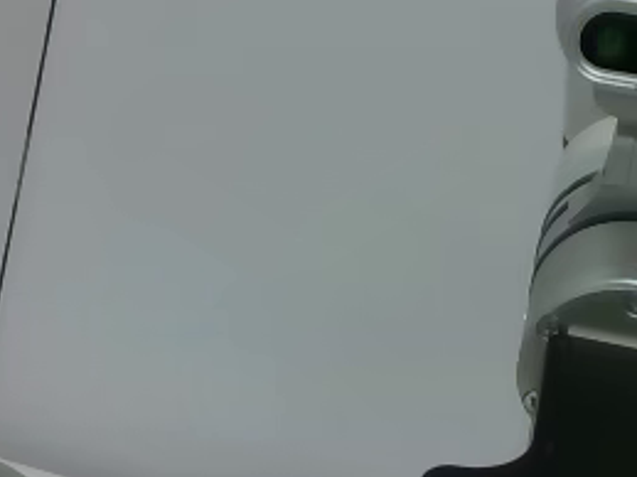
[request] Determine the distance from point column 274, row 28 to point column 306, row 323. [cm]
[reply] approx. 18.1 centimetres
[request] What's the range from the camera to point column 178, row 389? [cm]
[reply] approx. 94.5 centimetres
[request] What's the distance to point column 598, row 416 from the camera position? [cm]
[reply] approx. 36.4 centimetres
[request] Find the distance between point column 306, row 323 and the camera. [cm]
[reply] approx. 92.2 centimetres
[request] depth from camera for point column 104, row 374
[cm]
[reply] approx. 95.5 centimetres
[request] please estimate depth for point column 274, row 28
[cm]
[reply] approx. 90.0 centimetres
